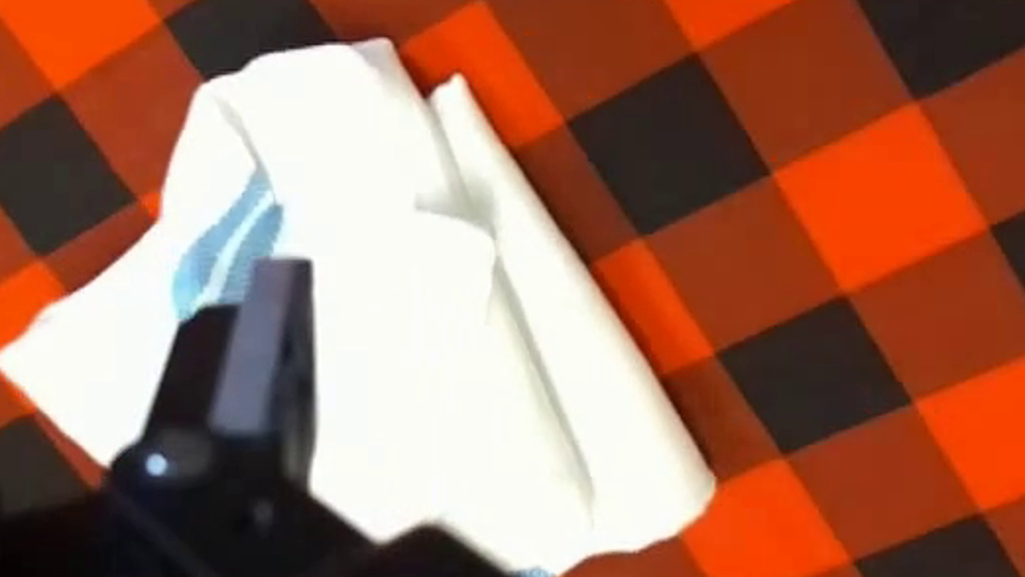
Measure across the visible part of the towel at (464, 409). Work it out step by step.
Actual span ≈ 17.5 cm
Opposite edges: (163, 182), (644, 545)
Span in the image = √((644 - 163)² + (545 - 182)²) = 603 px
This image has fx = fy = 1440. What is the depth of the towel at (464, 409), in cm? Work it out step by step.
Distance = focal length · actual span / span in the image = 1440 · 17.5 / 603 = 41.8 cm
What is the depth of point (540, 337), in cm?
41.7
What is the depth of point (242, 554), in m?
0.10
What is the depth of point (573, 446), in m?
0.42
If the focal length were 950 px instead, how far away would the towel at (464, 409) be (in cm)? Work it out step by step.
Distance = focal length · actual span / span in the image = 950 · 17.5 / 603 = 27.6 cm
